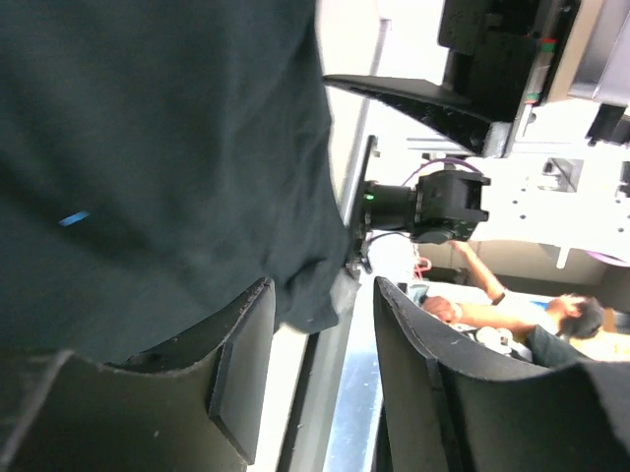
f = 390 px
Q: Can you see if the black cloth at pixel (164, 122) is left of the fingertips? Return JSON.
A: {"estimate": true}
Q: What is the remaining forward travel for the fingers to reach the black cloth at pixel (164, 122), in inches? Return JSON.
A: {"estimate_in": 2.1}
